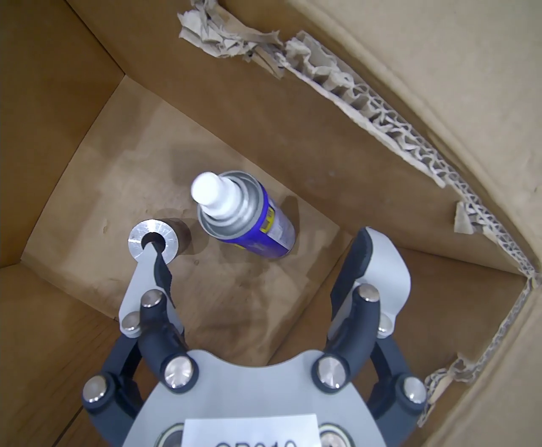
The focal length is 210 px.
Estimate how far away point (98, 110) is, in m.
0.184
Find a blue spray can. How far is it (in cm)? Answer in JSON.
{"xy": [236, 210], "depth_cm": 10.6}
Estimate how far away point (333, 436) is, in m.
0.048
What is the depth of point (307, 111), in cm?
8.3
